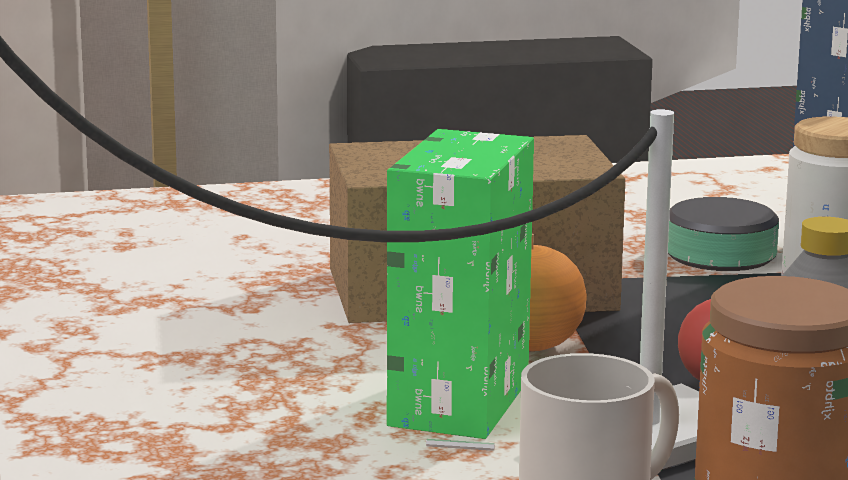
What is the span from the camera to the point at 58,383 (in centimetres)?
127.8

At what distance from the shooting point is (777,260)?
5.001ft

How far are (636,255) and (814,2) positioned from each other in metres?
0.231

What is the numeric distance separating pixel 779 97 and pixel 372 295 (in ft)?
15.577

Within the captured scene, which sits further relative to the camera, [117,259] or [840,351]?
[117,259]

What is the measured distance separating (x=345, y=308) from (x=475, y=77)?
10.307ft

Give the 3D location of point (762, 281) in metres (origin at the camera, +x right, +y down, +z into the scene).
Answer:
(0.177, 0.022, 1.051)

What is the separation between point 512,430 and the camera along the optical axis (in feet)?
3.972

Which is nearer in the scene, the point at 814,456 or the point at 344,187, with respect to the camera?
the point at 814,456

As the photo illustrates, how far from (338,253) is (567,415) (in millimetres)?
438

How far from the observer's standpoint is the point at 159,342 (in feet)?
4.425

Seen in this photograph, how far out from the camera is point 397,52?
4.615m

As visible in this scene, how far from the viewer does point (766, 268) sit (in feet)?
4.941

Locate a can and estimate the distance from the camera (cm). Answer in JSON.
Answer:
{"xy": [722, 233], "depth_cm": 148.6}

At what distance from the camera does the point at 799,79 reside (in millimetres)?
1498

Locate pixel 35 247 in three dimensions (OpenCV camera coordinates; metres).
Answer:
(-0.298, 0.006, 1.542)

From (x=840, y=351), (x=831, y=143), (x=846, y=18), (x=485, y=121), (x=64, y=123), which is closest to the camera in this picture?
(x=840, y=351)

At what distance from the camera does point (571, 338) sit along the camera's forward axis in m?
1.361

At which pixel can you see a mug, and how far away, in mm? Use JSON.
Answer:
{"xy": [593, 425], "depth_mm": 1019}
